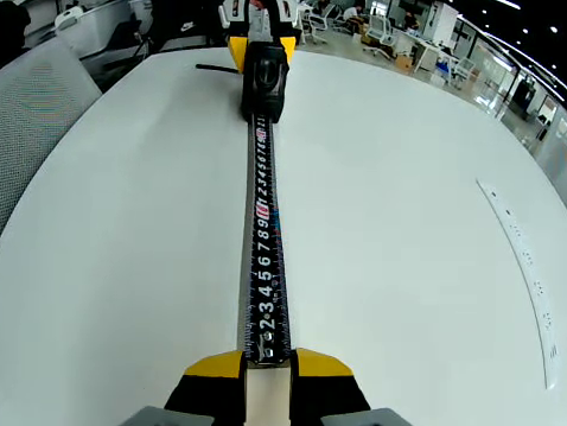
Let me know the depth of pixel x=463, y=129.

About 34.5cm.

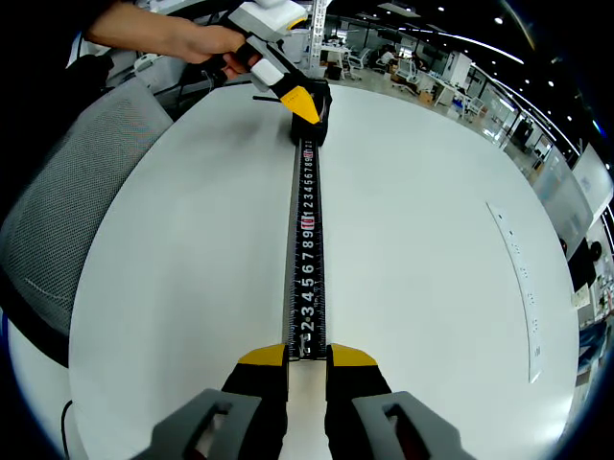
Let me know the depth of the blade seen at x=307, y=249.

About 15.0cm.

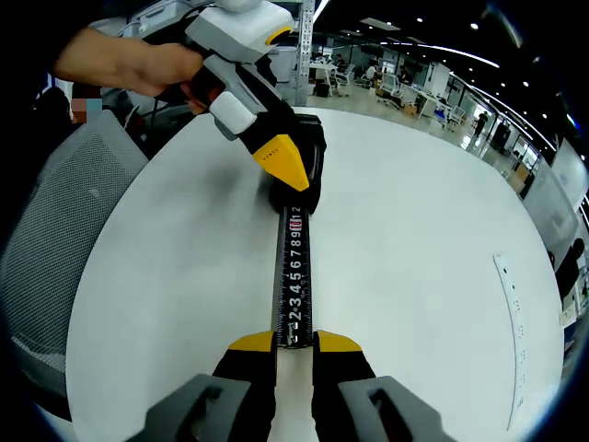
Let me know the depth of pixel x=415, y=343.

About 11.5cm.

